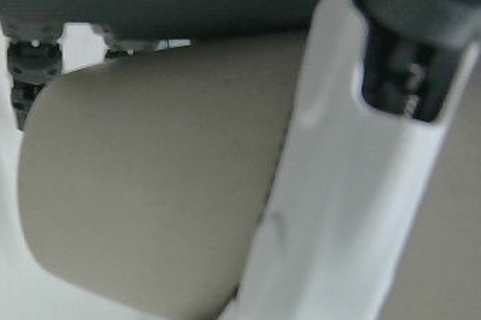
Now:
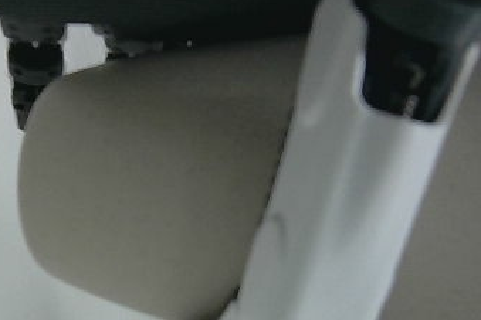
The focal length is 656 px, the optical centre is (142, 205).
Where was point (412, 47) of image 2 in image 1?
on the gripper
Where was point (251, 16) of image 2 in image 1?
on the gripper
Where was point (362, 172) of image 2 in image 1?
moved
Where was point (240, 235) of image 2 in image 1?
moved
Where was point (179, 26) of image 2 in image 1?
on the gripper
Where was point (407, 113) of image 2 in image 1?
on the gripper
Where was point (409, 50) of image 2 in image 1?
on the gripper
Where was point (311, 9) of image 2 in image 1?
on the gripper
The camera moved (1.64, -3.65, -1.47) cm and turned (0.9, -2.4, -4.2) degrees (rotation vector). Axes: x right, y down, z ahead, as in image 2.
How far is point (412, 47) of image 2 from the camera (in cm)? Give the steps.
Match in image 1: it moves with the camera, so can't triangulate
Depth by eye ≈ 7.1 cm
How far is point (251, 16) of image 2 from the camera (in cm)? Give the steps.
Match in image 1: it moves with the camera, so can't triangulate
Depth by eye ≈ 9.9 cm
